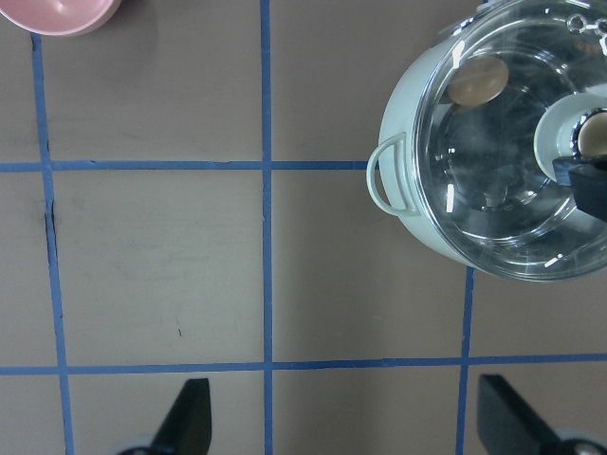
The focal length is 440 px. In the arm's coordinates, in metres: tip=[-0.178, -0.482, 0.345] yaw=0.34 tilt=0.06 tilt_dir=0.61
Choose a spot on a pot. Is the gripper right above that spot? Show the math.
Pot: pixel (489, 154)
Where the gripper would land: (302, 249)
Gap right in the picture ≈ 0.196 m
Gap up in the picture ≈ 0.104 m
Picture right, in the arm's axes = (cos(yaw), sin(yaw)) = (cos(0.34), sin(0.34)) = (0.943, 0.333)
Picture up, in the arm's axes = (-sin(yaw), cos(yaw)) = (-0.333, 0.943)
Move = gap right × picture right + gap up × picture up = 0.196 × (0.943, 0.333) + 0.104 × (-0.333, 0.943) = (0.150, 0.163) m
New position = tip + move = (-0.178, -0.482) + (0.150, 0.163) = (-0.028, -0.319) m
Distance to move = √(0.150² + 0.163²) = 0.222 m
Lined up (within 0.02 m)? 0.222 ≥ 0.02, so no
